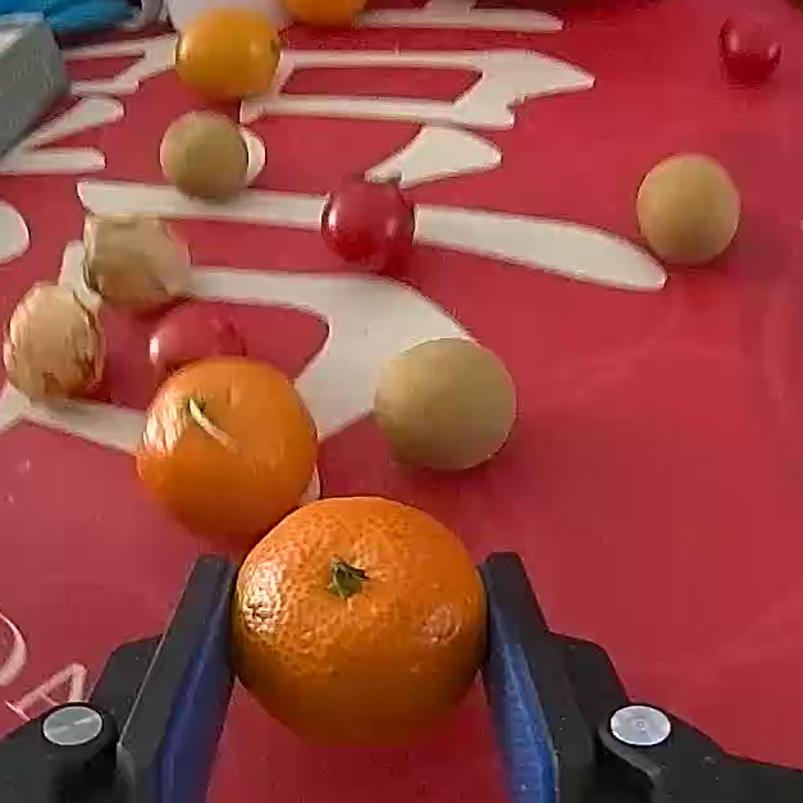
Does the width of the fruit @ (x=360, y=603) exceed 2 centimeters?
A. No
B. Yes
Answer: B
Estimate the distance from the camera to the fruit @ (x=360, y=603).
A. 18.3 centimeters
B. 9.7 centimeters
Answer: B
